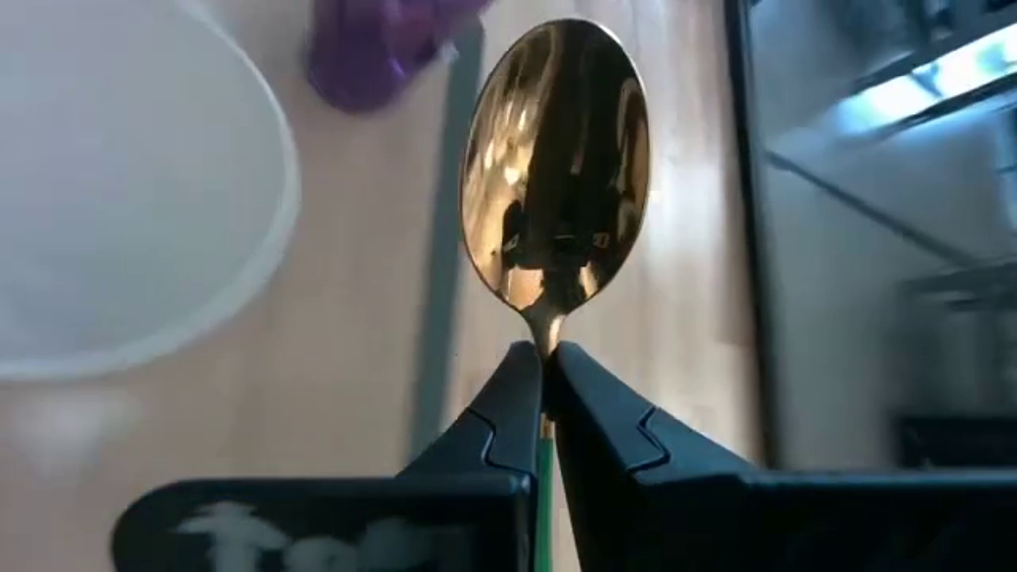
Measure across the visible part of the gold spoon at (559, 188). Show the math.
True size ≈ 3.7 cm
Endpoints: (461, 165), (644, 208)
Size in pixels = √((644 − 461)² + (208 − 165)²) = 188 px
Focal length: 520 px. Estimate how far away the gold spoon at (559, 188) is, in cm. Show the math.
Distance from the camera = focal length × true size / size in pixels = 520 × 3.7 / 188 = 10.2 cm
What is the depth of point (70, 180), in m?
0.225
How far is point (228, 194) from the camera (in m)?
0.256
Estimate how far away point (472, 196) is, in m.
0.103
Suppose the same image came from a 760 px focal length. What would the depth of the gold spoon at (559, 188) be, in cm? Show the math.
Distance from the camera = focal length × true size / size in pixels = 760 × 3.7 / 188 = 15.0 cm
